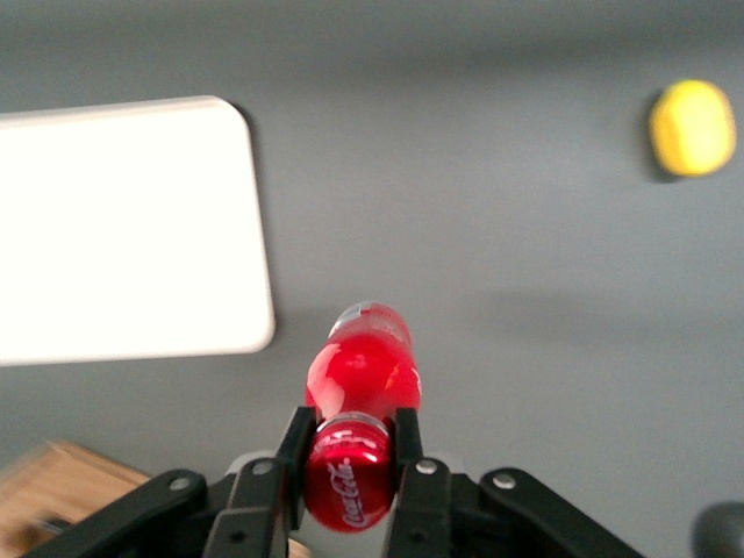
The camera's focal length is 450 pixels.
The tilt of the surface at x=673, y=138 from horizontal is 80°.
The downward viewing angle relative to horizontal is 78°.
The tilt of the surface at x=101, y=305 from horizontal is 0°.
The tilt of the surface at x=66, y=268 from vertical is 90°.
